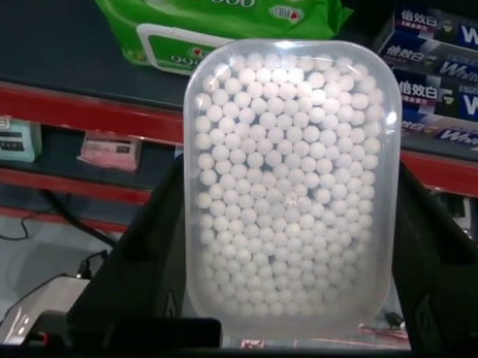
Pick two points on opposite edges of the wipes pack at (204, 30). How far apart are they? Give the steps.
Actual size ≈ 19.3 cm
Opposite edges: (112, 30), (338, 30)
Apparent size = 338 - 112 = 226 px
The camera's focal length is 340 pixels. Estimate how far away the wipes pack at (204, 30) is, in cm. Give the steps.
Distance from the camera = focal length * actual size / apparent size = 340 * 19.3 / 226 = 29.0 cm
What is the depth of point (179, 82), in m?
0.356
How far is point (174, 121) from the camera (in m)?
0.350
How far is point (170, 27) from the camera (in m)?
0.274
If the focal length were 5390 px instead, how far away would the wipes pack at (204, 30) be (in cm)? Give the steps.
Distance from the camera = focal length * actual size / apparent size = 5390 * 19.3 / 226 = 460.3 cm
